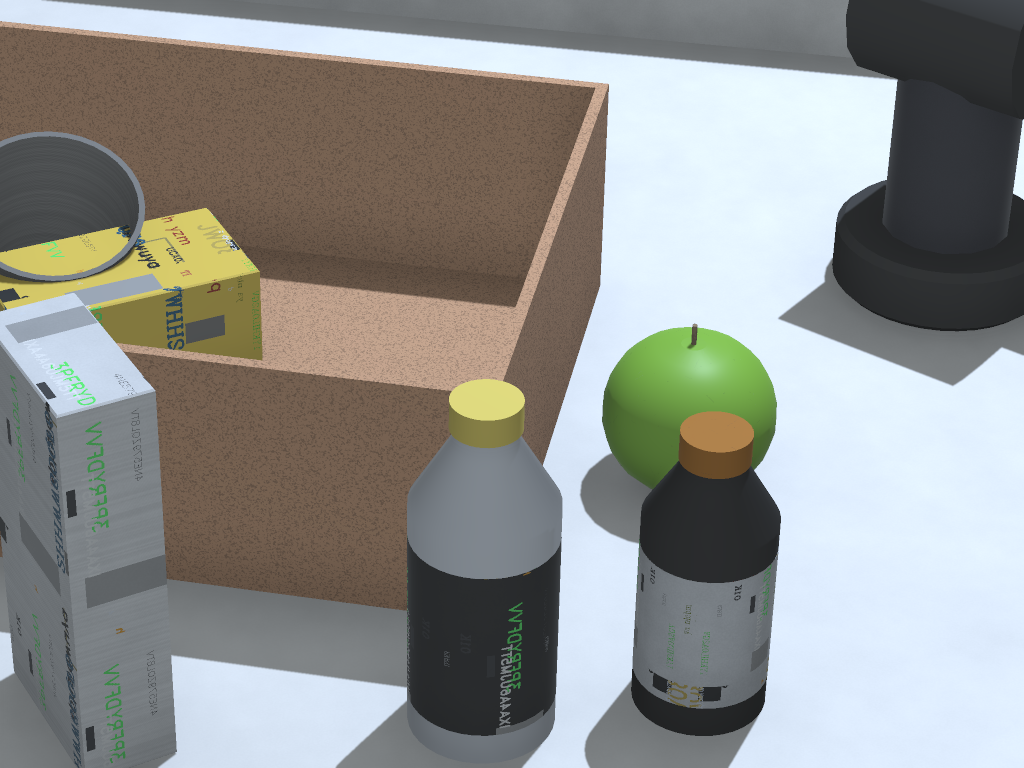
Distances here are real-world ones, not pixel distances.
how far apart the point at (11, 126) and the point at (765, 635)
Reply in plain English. Straight line: 55.7 cm.
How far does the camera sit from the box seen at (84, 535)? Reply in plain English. Its depth is about 107.5 cm.
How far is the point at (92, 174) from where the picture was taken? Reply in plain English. Its depth is about 139.9 cm.
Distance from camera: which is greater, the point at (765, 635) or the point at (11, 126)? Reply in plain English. The farther one is the point at (11, 126).
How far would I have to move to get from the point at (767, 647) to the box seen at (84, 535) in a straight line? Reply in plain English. 29.4 cm or so.
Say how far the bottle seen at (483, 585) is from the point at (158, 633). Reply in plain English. I get 13.4 cm.
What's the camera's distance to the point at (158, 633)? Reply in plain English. Close to 111.8 cm.
